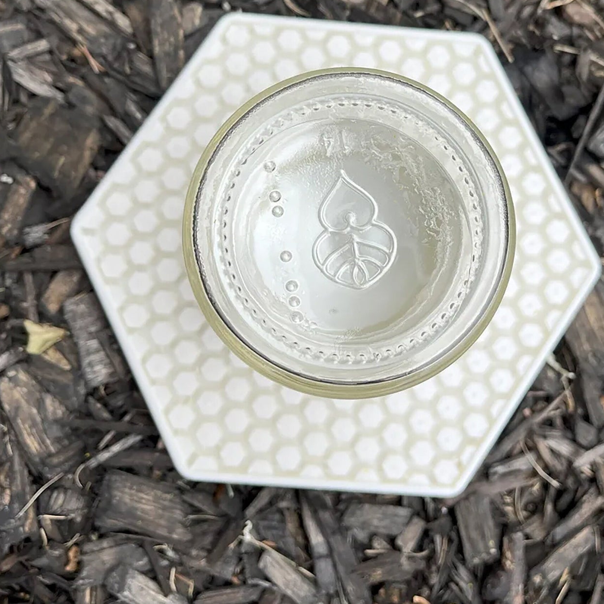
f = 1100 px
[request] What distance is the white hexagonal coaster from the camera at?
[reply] It's roughly 0.250 metres from the lens.
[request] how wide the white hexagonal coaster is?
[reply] I'd estimate 0.107 metres.
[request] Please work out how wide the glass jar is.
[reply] Just about 0.073 metres.
